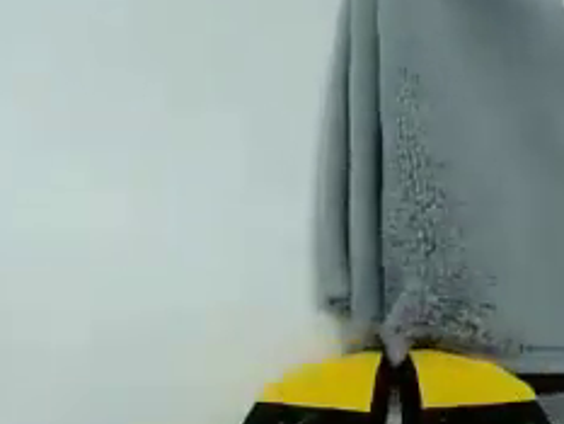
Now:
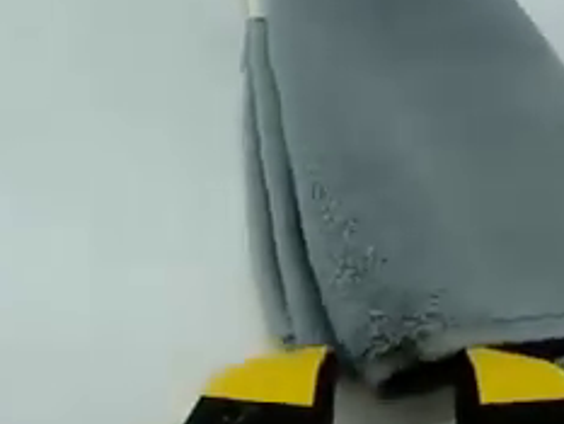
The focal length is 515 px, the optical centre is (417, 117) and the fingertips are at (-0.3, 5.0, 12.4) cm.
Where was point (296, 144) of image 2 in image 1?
[393, 110]
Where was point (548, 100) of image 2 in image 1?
out of view
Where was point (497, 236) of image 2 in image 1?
[555, 254]
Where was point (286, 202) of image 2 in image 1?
[369, 161]
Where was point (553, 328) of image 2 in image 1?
out of view
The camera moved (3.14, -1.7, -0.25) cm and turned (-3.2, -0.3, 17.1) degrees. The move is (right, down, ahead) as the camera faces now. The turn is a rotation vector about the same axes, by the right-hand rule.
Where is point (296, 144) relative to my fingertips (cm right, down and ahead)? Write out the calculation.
In image 1: (393, 110)
Lens distortion: small
Without the rotation = (393, 110) rotated by (3.2, 0.3, -17.1) degrees = (390, 89)
Parallax in x = 390 - 296 = 94 px
Pixels from centre = 390 - 417 = -27 px
Depth = (focal length * move right - pixels from centre * move ahead) / parallax = (515 * 3.14 - (-27) * (-0.25)) / 94 = (1617.1 - 6.75) / 94 = 1610.35 / 94 = 17.1 cm
Right of the camera = (x - centre x) * depth / focal length = (296 - 417) * 17.1 / 515 = -4.0 cm
Down from the camera = (y - centre y) * depth / focal length = (144 - 117) * 17.1 / 515 = 0.9 cm
From the fingertips = (right, down, depth) - fingertips = (-4.0, 0.9, 17.1) - (-0.3, 5.0, 12.4) = (-3.7, -4.1, 4.7) cm
If I closed now, would that point be between the fingertips? no
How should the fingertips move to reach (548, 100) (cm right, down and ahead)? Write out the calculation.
In image 1: out of view, so can't triangulate
Depth: about 24.7 cm
Right of the camera = (x - centre x) * depth / focal length = (548 - 417) * 24.7 / 515 = 6.3 cm
Down from the camera = (y - centre y) * depth / focal length = (100 - 117) * 24.7 / 515 = -0.8 cm
From the fingertips = (right, down, depth) - fingertips = (6.3, -0.8, 24.7) - (-0.3, 5.0, 12.4) = (6.6, -5.8, 12.3) cm
If I closed now, would that point be between the fingertips? no
